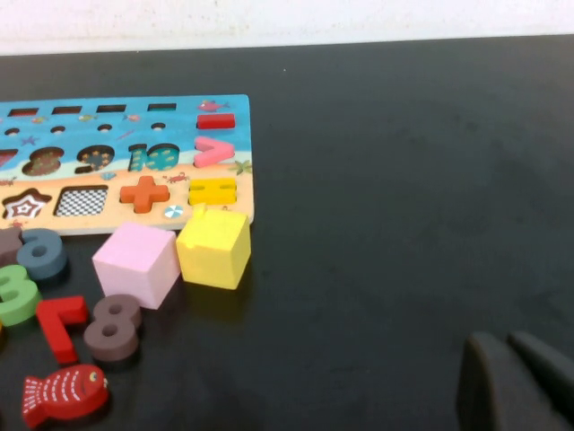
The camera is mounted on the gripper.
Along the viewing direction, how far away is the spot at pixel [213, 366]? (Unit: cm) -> 31cm
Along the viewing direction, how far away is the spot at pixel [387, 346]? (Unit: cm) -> 32cm
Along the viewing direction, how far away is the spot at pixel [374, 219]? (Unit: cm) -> 41cm
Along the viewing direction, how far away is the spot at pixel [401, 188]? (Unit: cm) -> 44cm
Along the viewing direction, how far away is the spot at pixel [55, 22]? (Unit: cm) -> 60cm
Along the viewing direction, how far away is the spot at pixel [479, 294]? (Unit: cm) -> 35cm
